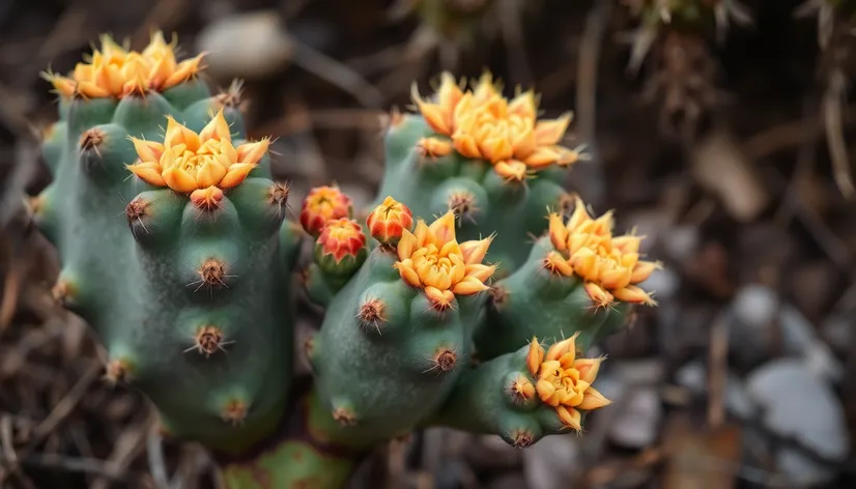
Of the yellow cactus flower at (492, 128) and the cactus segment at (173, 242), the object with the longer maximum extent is the cactus segment.
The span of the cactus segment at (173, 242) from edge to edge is 7.3 cm.
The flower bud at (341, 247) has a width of 1.6 cm.
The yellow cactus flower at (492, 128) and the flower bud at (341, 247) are 6.2 cm apart.
